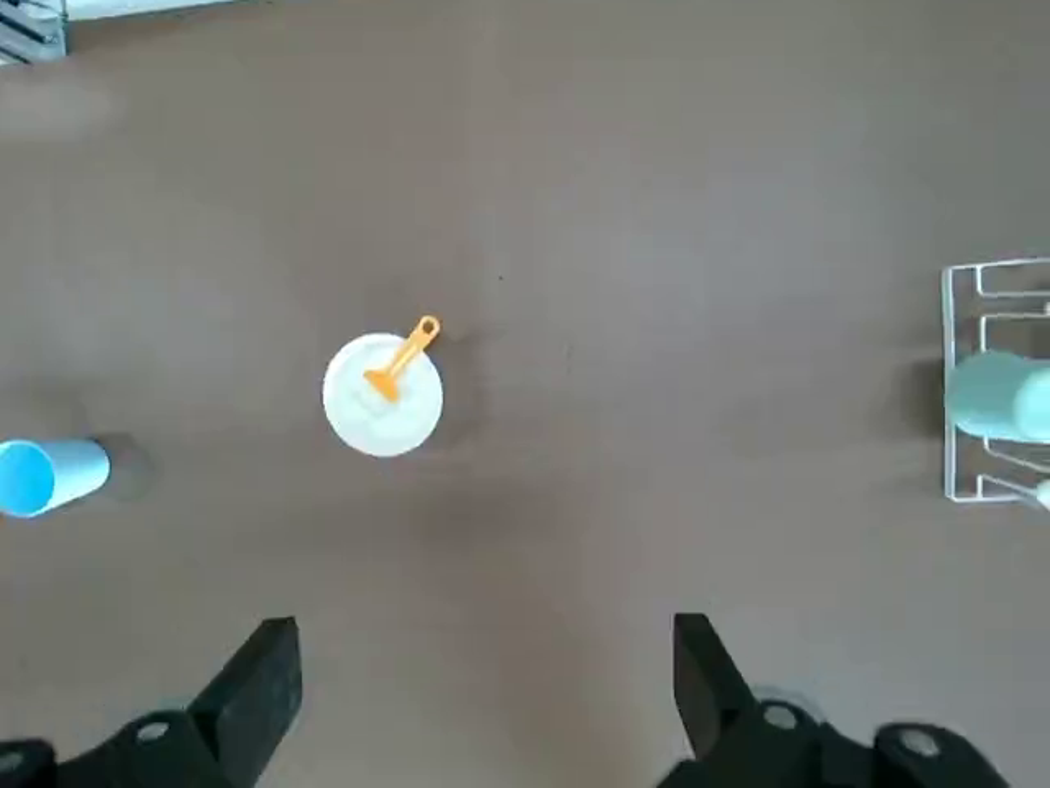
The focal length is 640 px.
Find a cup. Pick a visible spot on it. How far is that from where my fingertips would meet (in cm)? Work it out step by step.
Where the fingertips would meet: at (492, 619), depth ~ 15.6 cm
Cup: at (45, 475), depth ~ 64.6 cm
Forward = object depth - fingertip depth = 64.6 - 15.6 = 49.0 cm
Right of the fingertips ~ -48.6 cm
Down from the fingertips ~ 2.6 cm
Distance = sqrt(forward**2 + right**2 + down**2) = sqrt(49.0**2 + (-48.6)**2 + 2.6**2) = 69.1 cm
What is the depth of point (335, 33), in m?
0.628
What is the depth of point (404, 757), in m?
0.707
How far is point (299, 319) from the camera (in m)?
0.665
